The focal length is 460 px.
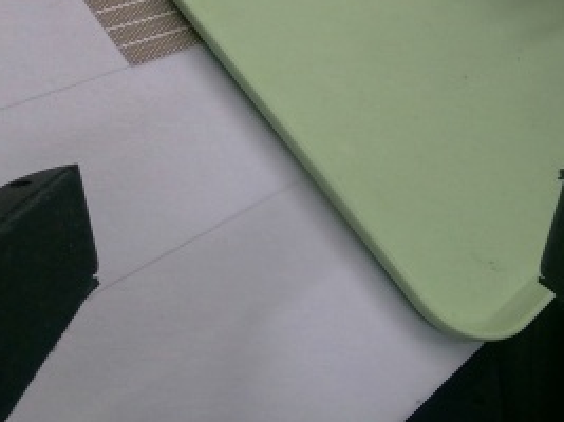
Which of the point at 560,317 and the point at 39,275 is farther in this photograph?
the point at 560,317

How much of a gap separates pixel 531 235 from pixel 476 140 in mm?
59

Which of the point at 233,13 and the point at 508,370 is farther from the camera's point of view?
the point at 233,13

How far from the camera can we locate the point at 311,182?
21.7cm

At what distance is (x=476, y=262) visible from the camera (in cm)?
21.3

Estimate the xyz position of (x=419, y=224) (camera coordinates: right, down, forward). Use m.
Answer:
(0.065, 0.007, 0.215)

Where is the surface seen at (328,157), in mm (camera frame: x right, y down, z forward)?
(22, -26, 221)

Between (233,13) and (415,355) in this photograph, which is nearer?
(415,355)

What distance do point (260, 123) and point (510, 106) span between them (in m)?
0.152

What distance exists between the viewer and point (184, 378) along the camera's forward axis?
0.162 metres

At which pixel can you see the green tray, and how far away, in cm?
[474,131], 25.3 cm

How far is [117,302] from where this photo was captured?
0.169 meters

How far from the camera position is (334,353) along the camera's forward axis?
18.0 centimetres

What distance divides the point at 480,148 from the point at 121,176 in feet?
0.605

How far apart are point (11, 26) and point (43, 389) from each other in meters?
0.166

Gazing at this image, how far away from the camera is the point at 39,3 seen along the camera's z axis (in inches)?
8.91

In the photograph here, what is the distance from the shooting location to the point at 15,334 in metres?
0.068

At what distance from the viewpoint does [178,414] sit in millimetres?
156
